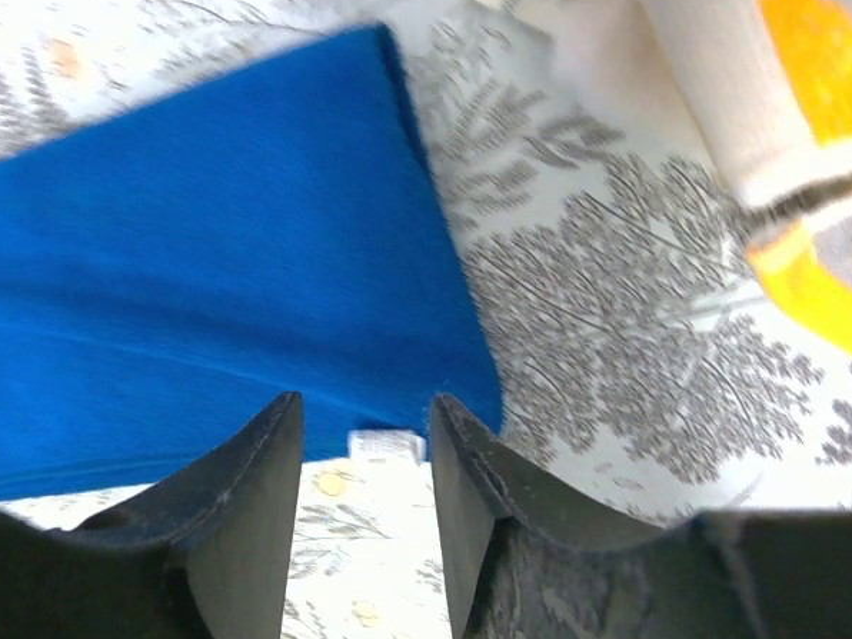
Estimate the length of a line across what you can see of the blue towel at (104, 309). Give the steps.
Real span ≈ 14.6 cm
Edges: (73, 135), (135, 482)
Span in the image = sqrt((135 - 73)^2 + (482 - 135)^2) = 352 px
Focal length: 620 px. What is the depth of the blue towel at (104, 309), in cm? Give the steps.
Distance = focal length * real span / span in the image = 620 * 14.6 / 352 = 25.7 cm
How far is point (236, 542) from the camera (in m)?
0.07
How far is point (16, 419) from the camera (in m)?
0.28
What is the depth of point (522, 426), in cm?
21.4
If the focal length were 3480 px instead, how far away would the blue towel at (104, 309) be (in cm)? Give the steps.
Distance = focal length * real span / span in the image = 3480 * 14.6 / 352 = 144.3 cm
